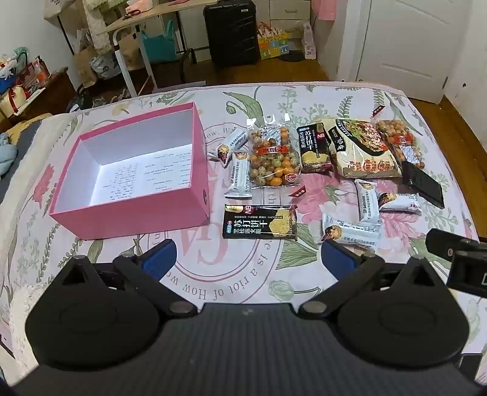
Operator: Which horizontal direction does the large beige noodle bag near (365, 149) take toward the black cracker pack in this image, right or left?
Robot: Left.
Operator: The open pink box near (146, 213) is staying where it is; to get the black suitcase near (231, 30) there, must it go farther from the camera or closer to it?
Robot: Closer.
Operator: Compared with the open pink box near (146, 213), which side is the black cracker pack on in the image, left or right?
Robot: Right.
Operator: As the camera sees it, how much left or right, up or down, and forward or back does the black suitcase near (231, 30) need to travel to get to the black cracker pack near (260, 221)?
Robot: 12.7 cm right, 117.5 cm down, 98.0 cm back.
